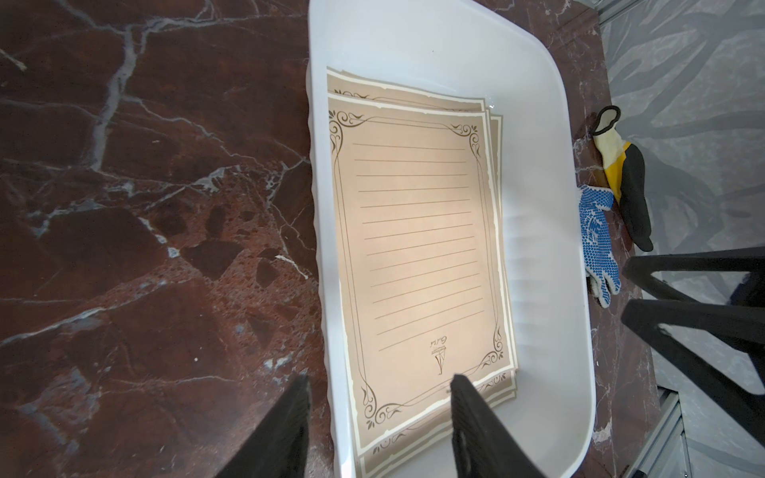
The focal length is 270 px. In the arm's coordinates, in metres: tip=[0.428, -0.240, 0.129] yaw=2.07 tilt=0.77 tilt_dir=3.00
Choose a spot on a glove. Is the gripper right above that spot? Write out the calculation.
Glove: at (601, 239)
Going straight down, the gripper lands at: (337, 356)
Gap right in the image: about 0.427 m
Gap up in the image: about 0.081 m
Image right, in the arm's axes = (cos(yaw), sin(yaw)) = (cos(2.07), sin(2.07)) = (-0.479, 0.878)
Image up, in the arm's axes = (-sin(yaw), cos(yaw)) = (-0.878, -0.479)
Move = gap right * image right + gap up * image up = 0.427 * (-0.479, 0.878) + 0.081 * (-0.878, -0.479) = (-0.276, 0.336) m
Target = tip + move = (0.428, -0.240) + (-0.276, 0.336) = (0.152, 0.096) m
Length of the move = sqrt((-0.276)^2 + 0.336^2) = 0.435 m
Lined up (within 0.02 m)? 0.435 >= 0.02, so no
